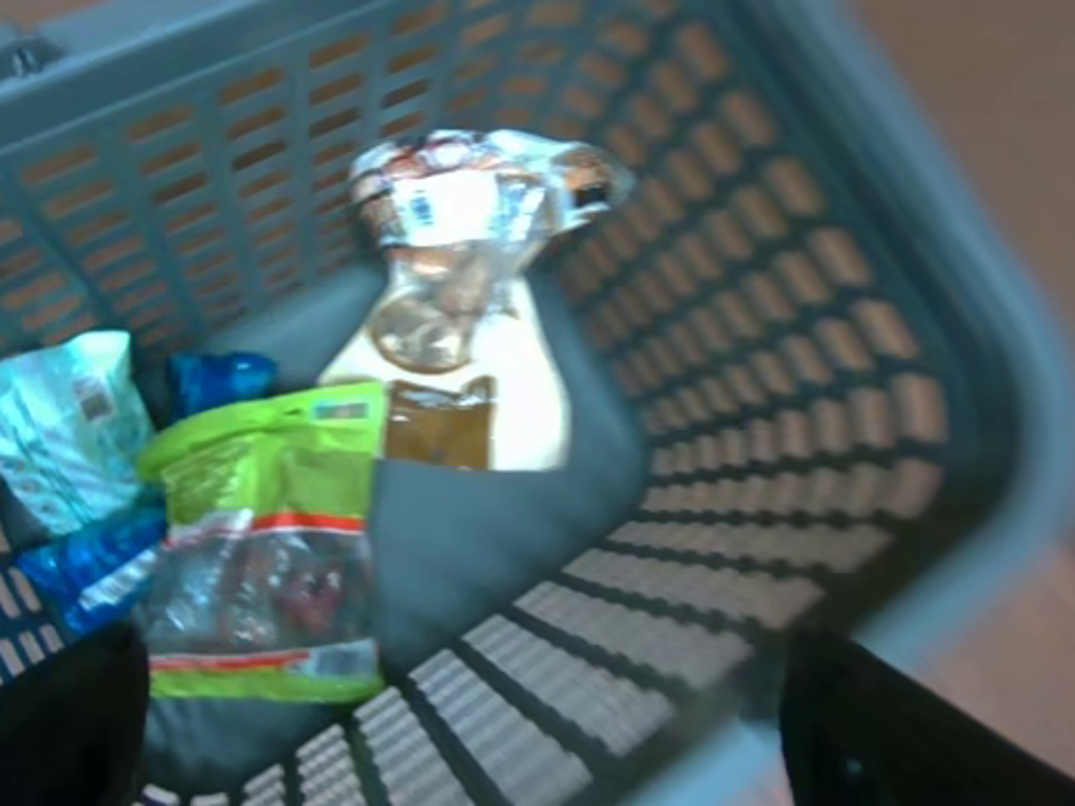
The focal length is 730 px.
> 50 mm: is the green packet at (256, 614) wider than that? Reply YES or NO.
YES
